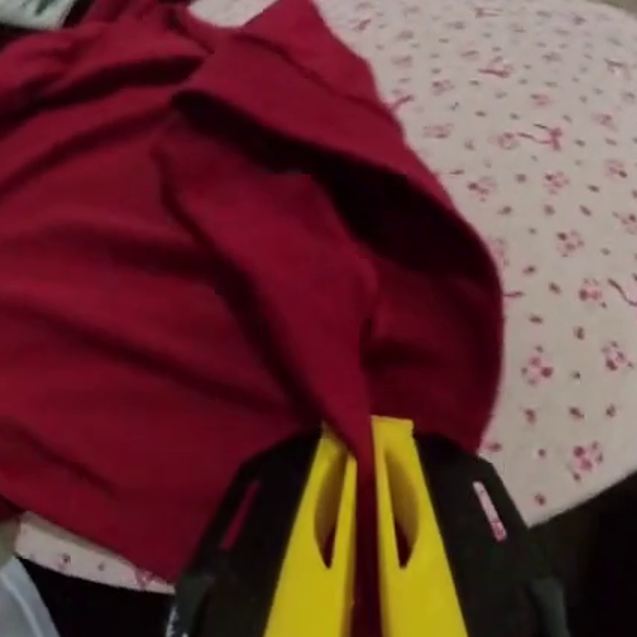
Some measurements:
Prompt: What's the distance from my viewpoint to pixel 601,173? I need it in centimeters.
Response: 22.6 centimeters

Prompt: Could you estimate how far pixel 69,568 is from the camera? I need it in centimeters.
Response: 20.0 centimeters

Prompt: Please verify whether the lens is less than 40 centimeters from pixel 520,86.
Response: yes

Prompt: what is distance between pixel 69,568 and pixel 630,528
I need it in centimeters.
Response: 80.1 centimeters

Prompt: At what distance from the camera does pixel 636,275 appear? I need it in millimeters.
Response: 194 millimeters

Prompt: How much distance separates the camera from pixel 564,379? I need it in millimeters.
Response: 181 millimeters

